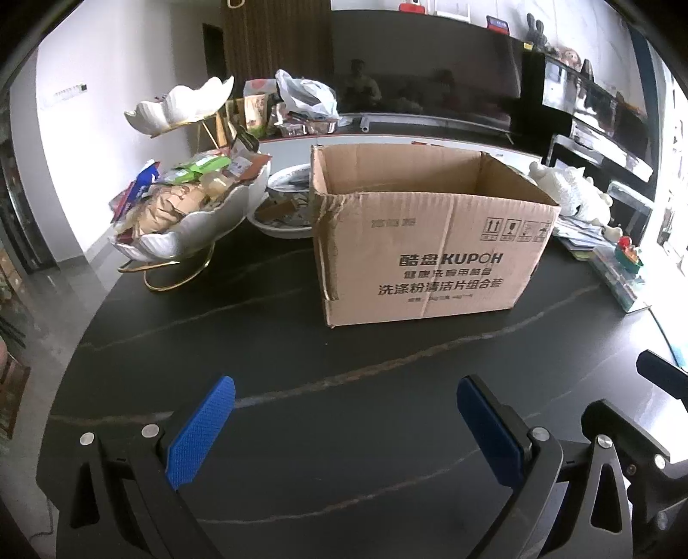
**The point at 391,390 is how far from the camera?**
Approx. 23.3 cm

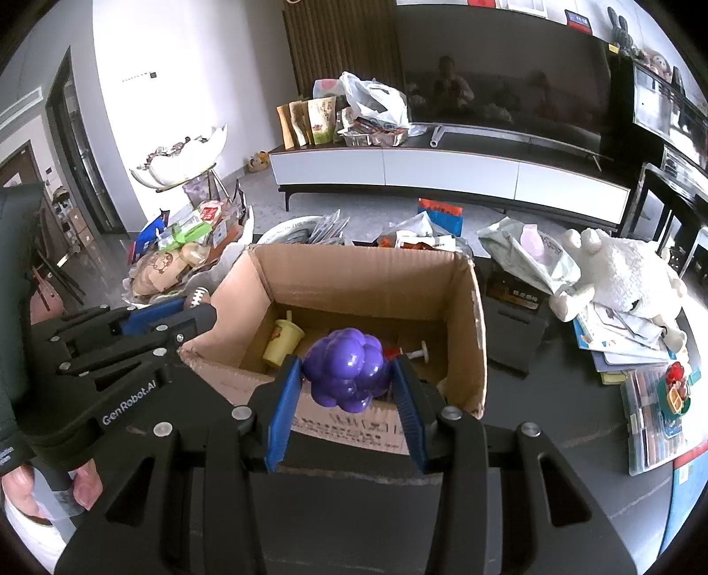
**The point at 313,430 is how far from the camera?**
Approx. 23.4 cm

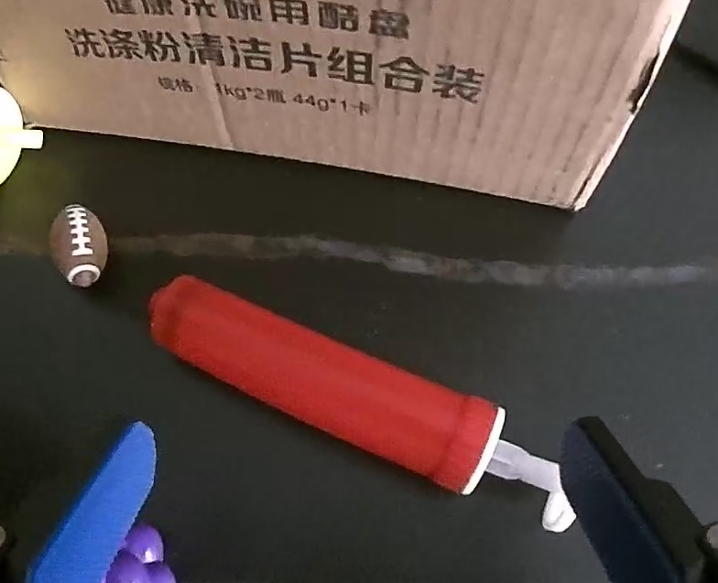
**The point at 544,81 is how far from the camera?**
Approx. 14.0 cm

